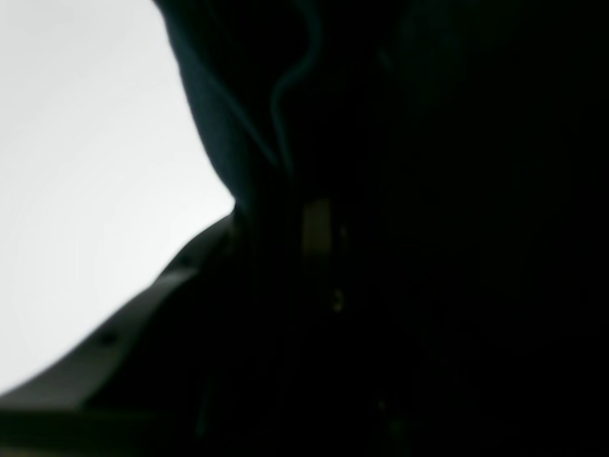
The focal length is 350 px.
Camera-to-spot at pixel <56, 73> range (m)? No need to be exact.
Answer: 0.11 m
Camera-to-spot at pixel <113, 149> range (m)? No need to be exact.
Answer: 0.10 m
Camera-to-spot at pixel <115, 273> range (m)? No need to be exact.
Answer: 0.11 m
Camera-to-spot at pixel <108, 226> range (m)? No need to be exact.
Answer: 0.11 m
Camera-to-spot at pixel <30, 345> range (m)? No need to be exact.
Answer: 0.13 m
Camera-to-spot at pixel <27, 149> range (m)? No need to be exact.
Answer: 0.11 m
